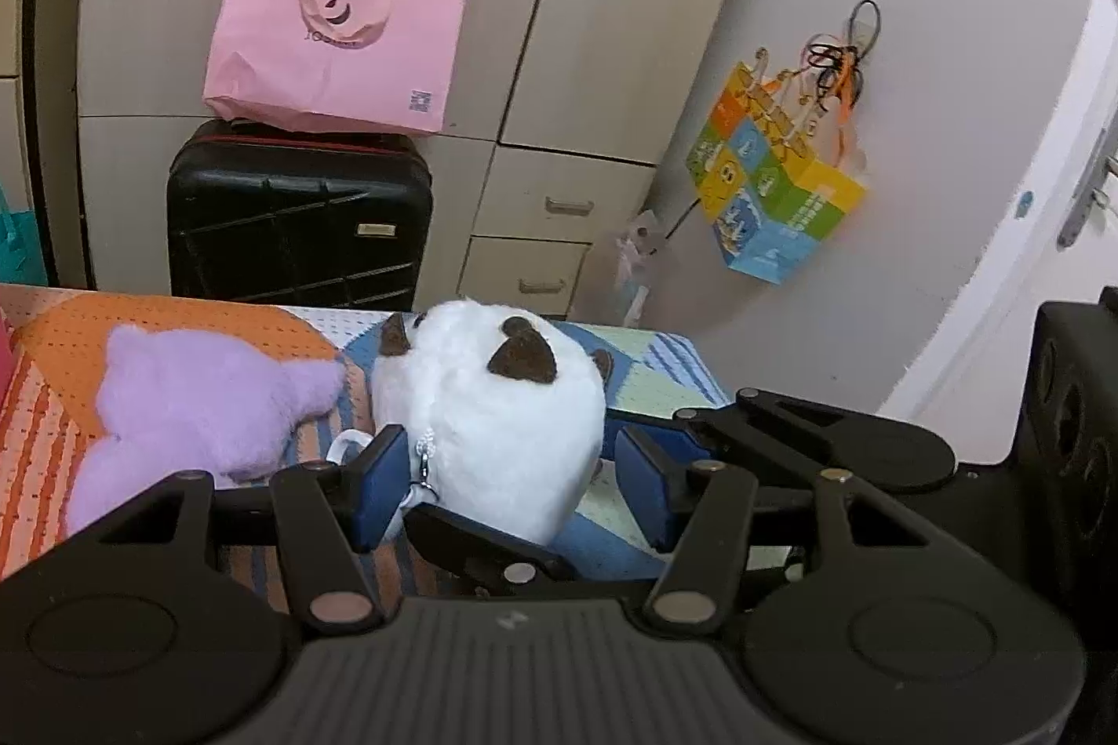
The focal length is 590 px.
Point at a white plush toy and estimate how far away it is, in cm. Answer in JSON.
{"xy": [500, 403], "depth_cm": 15.6}
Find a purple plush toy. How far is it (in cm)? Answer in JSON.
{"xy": [181, 399], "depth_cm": 17.6}
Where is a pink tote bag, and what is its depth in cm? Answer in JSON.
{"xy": [334, 31], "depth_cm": 65.5}
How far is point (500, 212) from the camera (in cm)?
105.6
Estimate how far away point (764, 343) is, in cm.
82.4
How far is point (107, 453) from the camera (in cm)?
15.1
